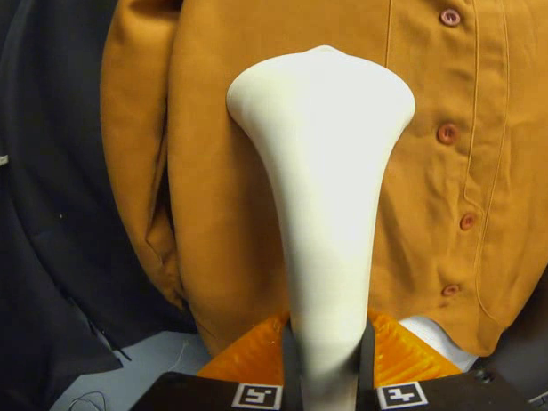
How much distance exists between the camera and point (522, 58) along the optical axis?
0.131 meters

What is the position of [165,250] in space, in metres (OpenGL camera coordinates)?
(-0.096, -0.045, -0.242)

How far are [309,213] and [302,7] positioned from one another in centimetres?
14.1

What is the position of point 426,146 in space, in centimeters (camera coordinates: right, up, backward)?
(10.0, 4.5, -17.0)

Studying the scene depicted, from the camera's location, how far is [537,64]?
13.0 cm

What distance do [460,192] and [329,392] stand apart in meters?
0.173

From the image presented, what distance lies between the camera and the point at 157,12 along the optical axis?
0.454 feet

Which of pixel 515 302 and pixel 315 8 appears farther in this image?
pixel 515 302

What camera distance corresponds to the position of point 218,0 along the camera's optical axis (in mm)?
131

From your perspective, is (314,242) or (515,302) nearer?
(314,242)

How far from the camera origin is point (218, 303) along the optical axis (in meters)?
0.214

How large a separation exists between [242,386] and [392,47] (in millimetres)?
209

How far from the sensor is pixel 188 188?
0.574 ft

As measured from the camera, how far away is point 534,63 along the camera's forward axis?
13.0cm

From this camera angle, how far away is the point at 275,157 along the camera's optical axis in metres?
0.116

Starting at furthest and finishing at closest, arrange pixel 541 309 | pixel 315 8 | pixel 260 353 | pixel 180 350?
pixel 180 350
pixel 541 309
pixel 315 8
pixel 260 353

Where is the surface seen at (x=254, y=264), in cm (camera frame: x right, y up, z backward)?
(-1.4, -4.7, -20.0)

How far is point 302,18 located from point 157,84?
10.0 centimetres

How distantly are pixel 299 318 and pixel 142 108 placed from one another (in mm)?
166

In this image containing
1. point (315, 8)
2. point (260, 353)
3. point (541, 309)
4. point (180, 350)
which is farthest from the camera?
point (180, 350)

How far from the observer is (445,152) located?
169mm

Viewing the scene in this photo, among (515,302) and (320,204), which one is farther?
(515,302)

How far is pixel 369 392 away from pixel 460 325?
23.5 cm
